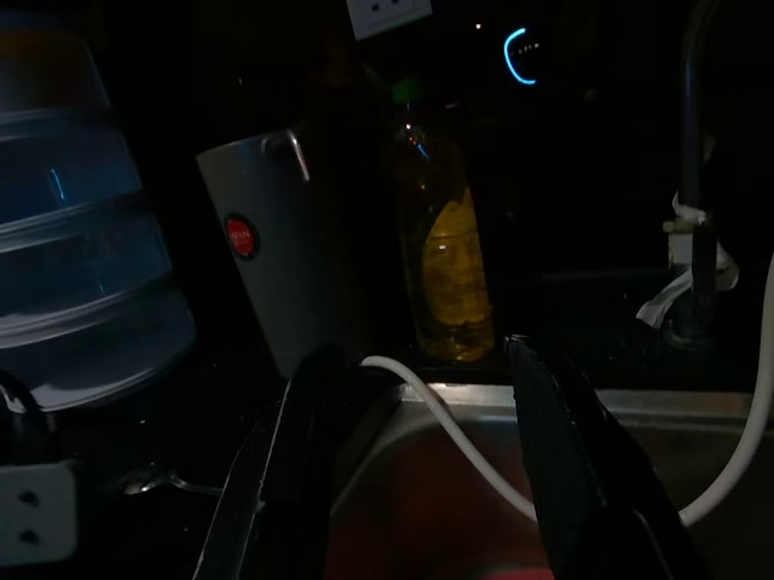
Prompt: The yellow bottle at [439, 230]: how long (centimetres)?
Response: That's around 26 cm.

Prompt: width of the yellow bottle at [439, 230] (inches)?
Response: Looks like 3 in.

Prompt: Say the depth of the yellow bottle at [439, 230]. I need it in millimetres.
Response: It's roughly 441 mm from the lens.

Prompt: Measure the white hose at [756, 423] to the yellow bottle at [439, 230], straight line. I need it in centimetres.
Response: Just about 27 cm.

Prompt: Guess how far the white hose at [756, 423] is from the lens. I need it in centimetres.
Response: It's 33 cm away.

